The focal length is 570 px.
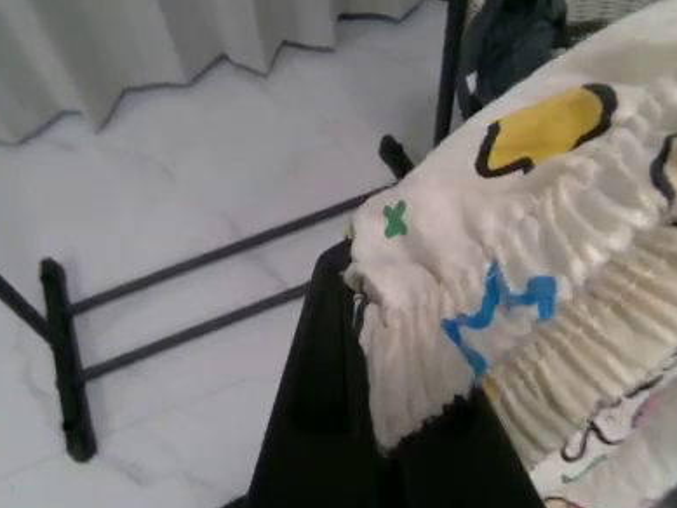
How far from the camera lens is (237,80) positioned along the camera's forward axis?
1.373 metres

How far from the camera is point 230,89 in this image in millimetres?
1358

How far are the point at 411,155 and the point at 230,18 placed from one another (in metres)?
0.525

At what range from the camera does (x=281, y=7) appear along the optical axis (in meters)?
1.322

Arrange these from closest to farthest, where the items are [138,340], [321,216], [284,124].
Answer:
[138,340] → [321,216] → [284,124]

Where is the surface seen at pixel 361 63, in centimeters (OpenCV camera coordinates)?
(5.4, -46.3, 139.3)

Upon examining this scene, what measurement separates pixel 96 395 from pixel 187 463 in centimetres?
20.1

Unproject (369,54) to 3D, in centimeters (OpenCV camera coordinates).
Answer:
(7.6, -49.1, 141.2)

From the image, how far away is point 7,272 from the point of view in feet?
3.491

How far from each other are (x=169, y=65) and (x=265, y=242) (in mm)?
545

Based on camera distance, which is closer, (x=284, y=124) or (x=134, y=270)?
(x=134, y=270)

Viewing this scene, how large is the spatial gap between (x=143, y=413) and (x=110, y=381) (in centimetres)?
8.6

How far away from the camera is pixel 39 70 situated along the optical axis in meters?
1.213

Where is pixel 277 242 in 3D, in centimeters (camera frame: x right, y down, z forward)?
(-11.7, -1.9, 107.9)

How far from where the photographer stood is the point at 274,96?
1337 mm

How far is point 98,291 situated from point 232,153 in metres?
0.414

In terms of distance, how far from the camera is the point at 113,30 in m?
1.231

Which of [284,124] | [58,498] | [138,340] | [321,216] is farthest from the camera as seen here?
[284,124]

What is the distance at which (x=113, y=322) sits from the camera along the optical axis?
98.6 centimetres

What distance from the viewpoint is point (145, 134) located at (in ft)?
4.200

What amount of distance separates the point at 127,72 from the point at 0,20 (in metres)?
0.278

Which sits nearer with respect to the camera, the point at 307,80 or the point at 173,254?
the point at 173,254

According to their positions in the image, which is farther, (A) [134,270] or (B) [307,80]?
(B) [307,80]
